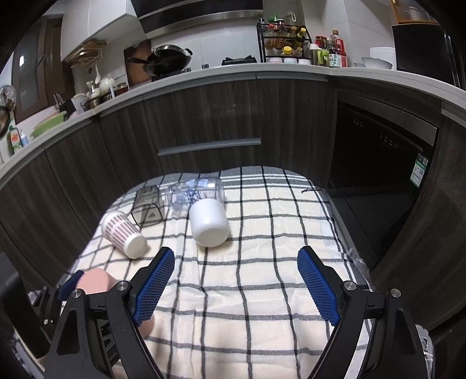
> I'm about to grab the white cup seen at (207, 216). How wide is it, in cm? Tell me briefly.
Just about 6.3 centimeters.
> How far does the camera sit from the red-checked paper cup seen at (118, 229), in cm? Answer in a sentence.
It's 28.5 centimeters away.
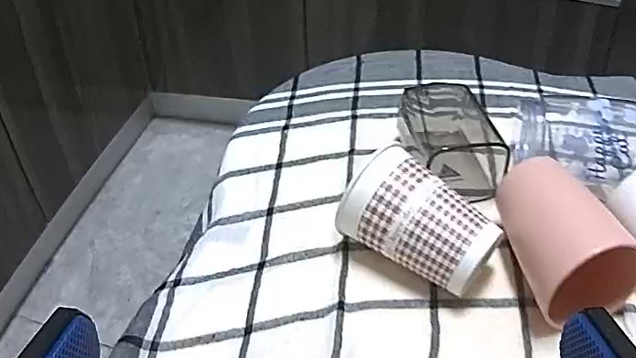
> I'm about to grab the paper cup seen at (399, 211). How wide is it, in cm? Tell me briefly.
Just about 5.8 centimeters.
> How far does the camera sit from the pink cup seen at (576, 256), in cm? Answer in a sentence.
It's 29.6 centimeters away.
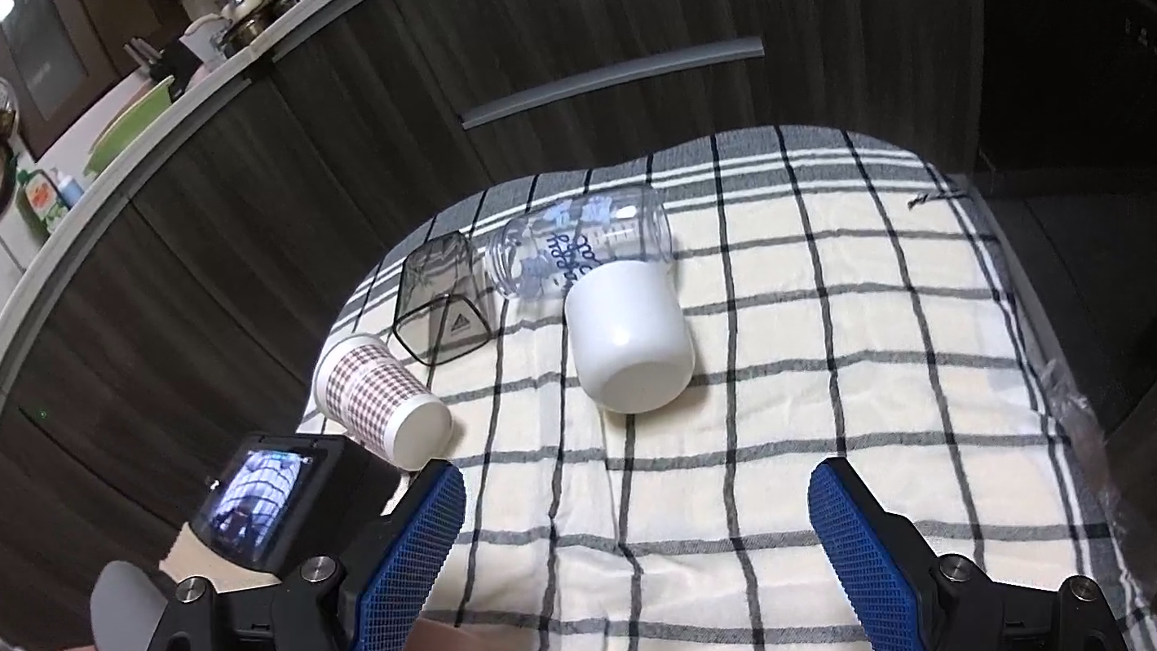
> How far does the camera sit from the white cup seen at (630, 345), in cm? Answer in a sentence.
It's 25.4 centimeters away.
